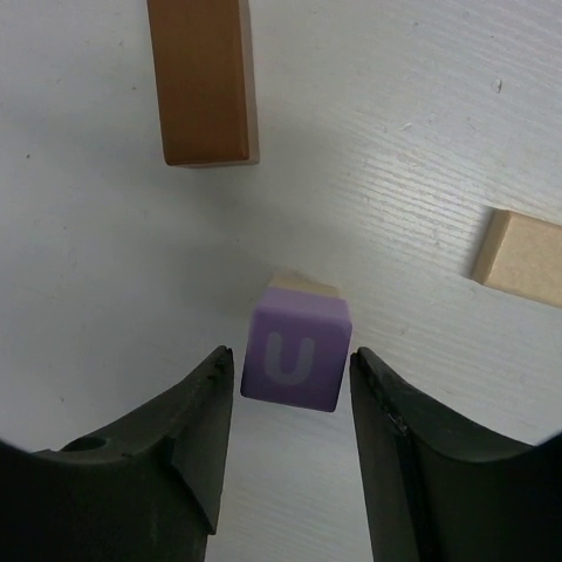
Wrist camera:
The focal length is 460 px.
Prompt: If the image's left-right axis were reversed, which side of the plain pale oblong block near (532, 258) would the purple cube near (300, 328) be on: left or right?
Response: Right.

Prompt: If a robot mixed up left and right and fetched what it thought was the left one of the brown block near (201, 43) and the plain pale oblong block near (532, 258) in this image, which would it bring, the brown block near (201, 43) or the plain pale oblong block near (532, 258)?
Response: The plain pale oblong block.

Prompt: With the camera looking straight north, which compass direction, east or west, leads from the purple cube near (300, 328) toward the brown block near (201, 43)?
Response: West.

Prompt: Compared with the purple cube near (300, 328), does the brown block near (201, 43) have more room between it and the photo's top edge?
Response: No.

